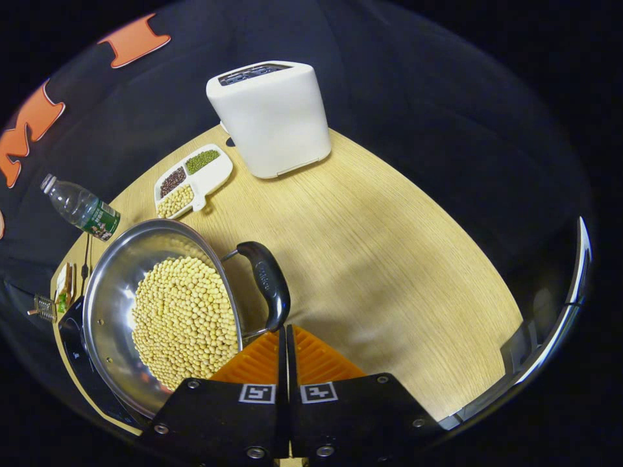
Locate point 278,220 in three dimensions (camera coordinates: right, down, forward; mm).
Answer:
(-40, -17, 244)

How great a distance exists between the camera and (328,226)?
228 mm

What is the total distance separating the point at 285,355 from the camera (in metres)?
0.095

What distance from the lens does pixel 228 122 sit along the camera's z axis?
7.25 inches

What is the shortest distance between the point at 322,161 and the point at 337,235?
0.138 m

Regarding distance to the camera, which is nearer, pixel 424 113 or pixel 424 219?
pixel 424 219

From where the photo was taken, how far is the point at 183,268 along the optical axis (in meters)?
0.219

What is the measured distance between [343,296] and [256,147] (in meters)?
0.208

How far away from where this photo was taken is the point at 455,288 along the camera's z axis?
0.546ft

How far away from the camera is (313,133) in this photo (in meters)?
0.227

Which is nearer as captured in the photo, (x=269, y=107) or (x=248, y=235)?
(x=269, y=107)

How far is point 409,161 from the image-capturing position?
0.675 meters

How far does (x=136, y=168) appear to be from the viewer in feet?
1.420

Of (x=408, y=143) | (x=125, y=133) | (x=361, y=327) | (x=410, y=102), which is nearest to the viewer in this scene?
(x=361, y=327)

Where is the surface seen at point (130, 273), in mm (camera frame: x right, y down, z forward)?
(-260, 66, 211)

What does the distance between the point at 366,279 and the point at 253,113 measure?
22.3 centimetres

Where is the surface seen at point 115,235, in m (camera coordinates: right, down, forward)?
(-0.316, 0.001, 0.226)

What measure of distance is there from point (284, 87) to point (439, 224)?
23.3cm

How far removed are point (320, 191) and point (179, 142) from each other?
50.6 cm

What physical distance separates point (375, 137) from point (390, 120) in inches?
4.92

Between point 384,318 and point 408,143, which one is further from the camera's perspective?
point 408,143

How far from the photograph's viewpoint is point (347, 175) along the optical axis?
0.866 ft

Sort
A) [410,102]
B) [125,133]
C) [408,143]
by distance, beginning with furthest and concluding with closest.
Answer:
[408,143] > [410,102] > [125,133]
